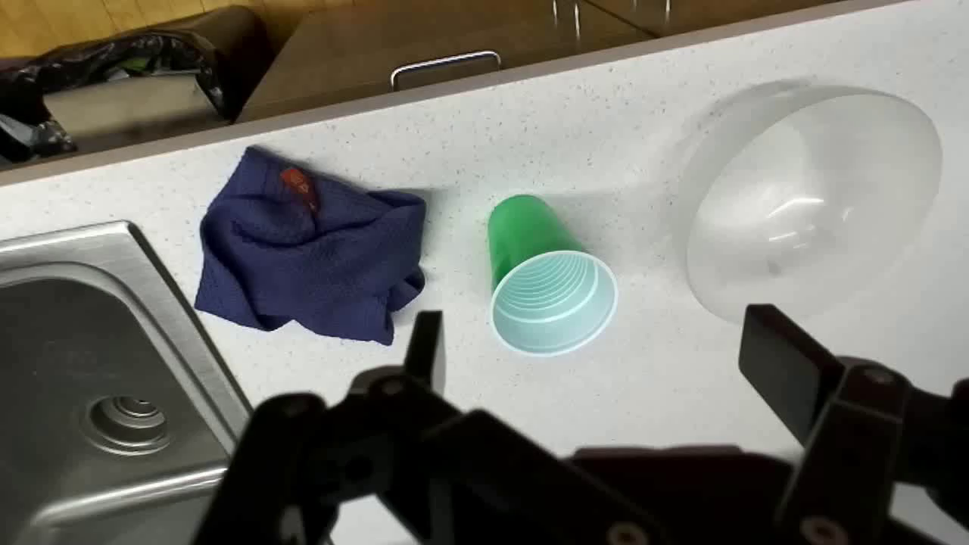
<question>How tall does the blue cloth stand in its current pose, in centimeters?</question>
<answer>I'd say 5.8 centimetres.</answer>
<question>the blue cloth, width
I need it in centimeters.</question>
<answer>My estimate is 11.7 centimetres.</answer>
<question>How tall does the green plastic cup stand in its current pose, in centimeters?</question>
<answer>Its top is 11.9 centimetres up.</answer>
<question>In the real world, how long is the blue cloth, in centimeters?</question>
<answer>I make the blue cloth about 17.4 centimetres.</answer>
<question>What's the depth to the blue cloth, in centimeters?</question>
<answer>41.7 centimetres, roughly.</answer>
